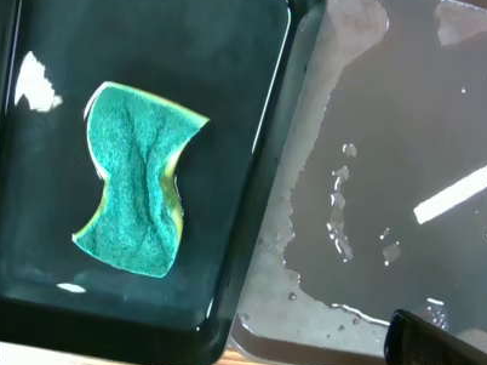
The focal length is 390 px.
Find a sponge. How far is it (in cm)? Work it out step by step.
Location: (143, 129)
Endpoints: (112, 264), (151, 95)
Apparent size = √((151 - 112)² + (264 - 95)²) = 173 px
Physical size ≈ 11.2 cm
Depth = focal length × physical size / apparent size = 390 × 11.2 / 173 = 25.2 cm
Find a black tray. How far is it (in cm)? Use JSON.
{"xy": [199, 38], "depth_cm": 25.5}
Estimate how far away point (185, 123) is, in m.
0.236
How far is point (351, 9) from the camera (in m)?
0.257
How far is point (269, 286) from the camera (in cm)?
30.2
